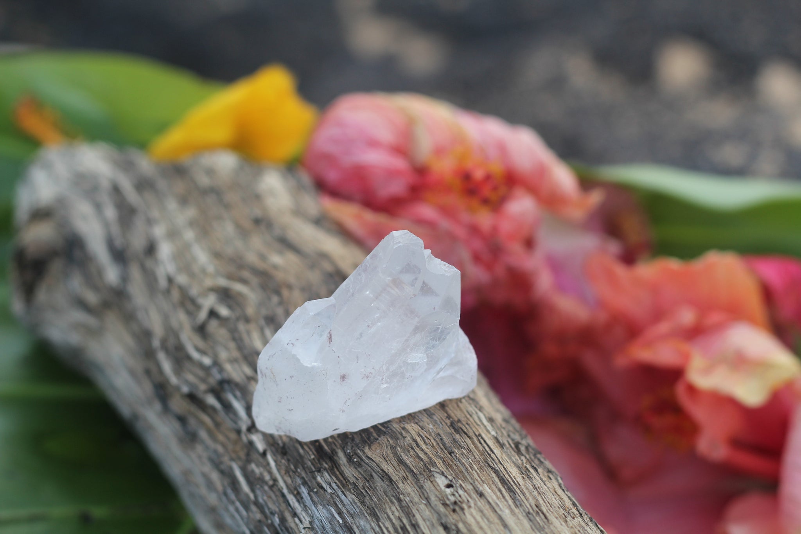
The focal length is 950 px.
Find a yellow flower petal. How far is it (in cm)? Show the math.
Position in the image: (244, 121)
Endpoints: (150, 146), (313, 106)
Span in pixels = √((313 - 150)² + (146 - 106)²) = 168 px
True span ≈ 4.0 cm
Depth = focal length × true span / span in pixels = 950 × 4.0 / 168 = 22.6 cm
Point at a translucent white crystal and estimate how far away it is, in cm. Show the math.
Position in the image: (369, 347)
Endpoints: (256, 424), (460, 283)
Span in pixels = √((460 - 256)² + (424 - 283)²) = 248 px
True span ≈ 3.5 cm
Depth = focal length × true span / span in pixels = 950 × 3.5 / 248 = 13.4 cm
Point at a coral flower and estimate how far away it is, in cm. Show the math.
Position in the image: (454, 192)
Endpoints: (317, 127), (593, 250)
Span in pixels = √((593 - 317)² + (250 - 127)²) = 302 px
True span ≈ 6.0 cm
Depth = focal length × true span / span in pixels = 950 × 6.0 / 302 = 18.9 cm
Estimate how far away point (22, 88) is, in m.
0.272
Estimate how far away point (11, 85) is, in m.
0.270
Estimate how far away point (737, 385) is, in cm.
16.1
